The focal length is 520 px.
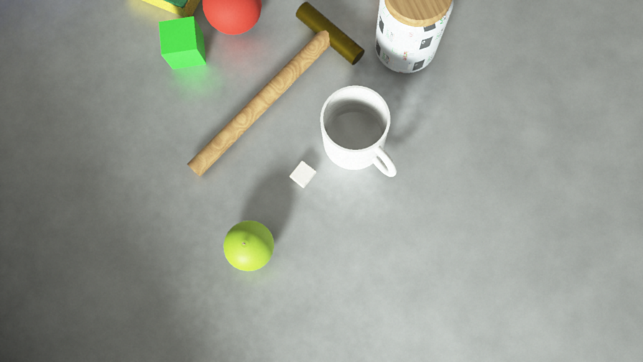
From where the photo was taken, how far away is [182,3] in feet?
2.405

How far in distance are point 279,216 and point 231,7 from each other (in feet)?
0.939

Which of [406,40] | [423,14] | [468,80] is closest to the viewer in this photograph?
[423,14]

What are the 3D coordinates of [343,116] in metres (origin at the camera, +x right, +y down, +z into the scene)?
(0.030, -0.089, 0.725)

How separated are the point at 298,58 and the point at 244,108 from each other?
4.03 inches

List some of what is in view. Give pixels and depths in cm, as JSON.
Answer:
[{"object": "cube", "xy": [182, 42], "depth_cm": 70.9}, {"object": "hammer", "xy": [280, 82], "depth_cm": 71.7}, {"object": "mug", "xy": [357, 129], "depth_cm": 72.0}, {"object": "block", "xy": [303, 174], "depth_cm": 70.2}]

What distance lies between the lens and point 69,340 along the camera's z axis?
0.687 m

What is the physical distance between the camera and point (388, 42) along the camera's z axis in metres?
0.665

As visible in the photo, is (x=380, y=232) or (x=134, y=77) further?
(x=134, y=77)

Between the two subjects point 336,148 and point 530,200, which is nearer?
point 336,148

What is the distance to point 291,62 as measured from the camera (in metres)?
0.723

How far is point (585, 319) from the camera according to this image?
0.662 metres

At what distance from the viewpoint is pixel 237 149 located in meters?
0.727

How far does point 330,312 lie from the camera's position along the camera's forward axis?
67.9 centimetres

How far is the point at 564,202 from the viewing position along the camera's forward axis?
2.271ft

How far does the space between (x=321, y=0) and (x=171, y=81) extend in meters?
0.250

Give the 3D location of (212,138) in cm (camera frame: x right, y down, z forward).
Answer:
(-14.9, -5.7, 71.1)

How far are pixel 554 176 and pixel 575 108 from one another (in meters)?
0.101
